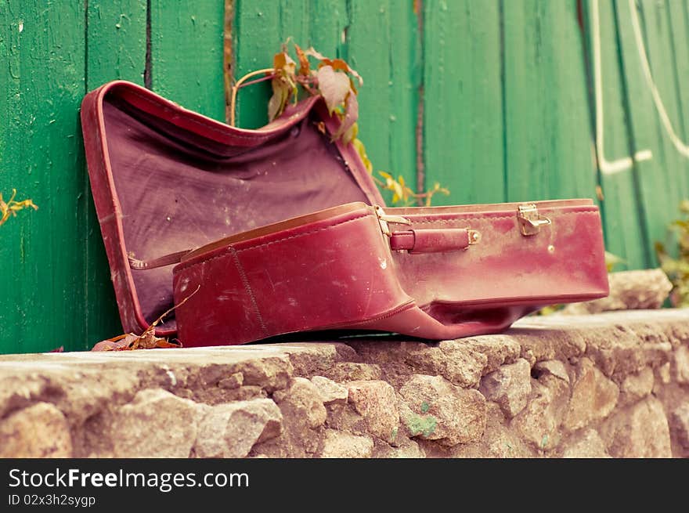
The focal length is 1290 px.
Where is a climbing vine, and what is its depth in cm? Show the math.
Position in the image: (337, 104)
Opposite edges: (274, 57), (431, 201)
Size in pixels = sqrt((431 - 274)^2 + (201 - 57)^2) = 213 px
True size ≈ 35.4 cm
Depth = focal length * true size / size in pixels = 1290 * 35.4 / 213 = 214.4 cm
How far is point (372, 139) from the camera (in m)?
2.33
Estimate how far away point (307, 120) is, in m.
2.14
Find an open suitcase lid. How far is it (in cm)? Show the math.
Position in the image: (201, 182)
Opposite edges: (95, 205), (354, 151)
Size in pixels = sqrt((354 - 95)^2 + (205 - 151)^2) = 265 px
True size ≈ 38.9 cm
Depth = focal length * true size / size in pixels = 1290 * 38.9 / 265 = 189.4 cm
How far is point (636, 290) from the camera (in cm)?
287.4
